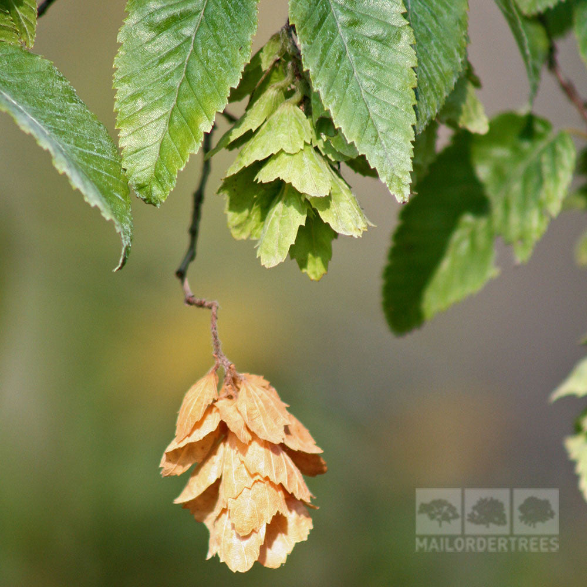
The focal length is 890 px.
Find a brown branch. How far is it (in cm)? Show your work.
Location: (192, 256)
Endpoints: (222, 112), (234, 390)
Apparent size = √((234 - 222)² + (390 - 112)²) = 278 px
Actual size ≈ 5.7 cm
Depth = focal length × actual size / apparent size = 890 × 5.7 / 278 = 18.2 cm
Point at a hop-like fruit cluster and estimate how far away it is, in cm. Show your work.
Location: (287, 168)
Endpoints: (270, 39), (312, 279)
Apparent size = √((312 - 270)² + (279 - 39)²) = 244 px
Actual size ≈ 4.4 cm
Depth = focal length × actual size / apparent size = 890 × 4.4 / 244 = 16.0 cm
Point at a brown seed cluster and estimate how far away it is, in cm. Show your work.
Location: (245, 468)
Endpoints: (213, 370), (271, 567)
Apparent size = √((271 - 213)² + (567 - 370)²) = 205 px
Actual size ≈ 3.9 cm
Depth = focal length × actual size / apparent size = 890 × 3.9 / 205 = 16.9 cm
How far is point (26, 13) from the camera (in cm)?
16.3
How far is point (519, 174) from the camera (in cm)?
24.9
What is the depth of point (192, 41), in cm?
15.8
